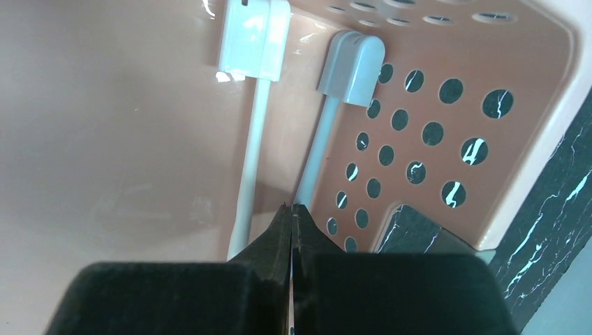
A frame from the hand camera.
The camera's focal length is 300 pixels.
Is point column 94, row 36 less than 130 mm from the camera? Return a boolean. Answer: True
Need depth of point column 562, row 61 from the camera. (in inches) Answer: Approx. 2.7 in.
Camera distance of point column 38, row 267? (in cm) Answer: Approx. 11.9 cm.
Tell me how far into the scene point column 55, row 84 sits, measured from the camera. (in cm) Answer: Approx. 9.6 cm.
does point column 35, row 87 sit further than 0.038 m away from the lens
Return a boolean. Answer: True
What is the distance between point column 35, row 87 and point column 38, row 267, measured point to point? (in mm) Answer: Approx. 72 mm.
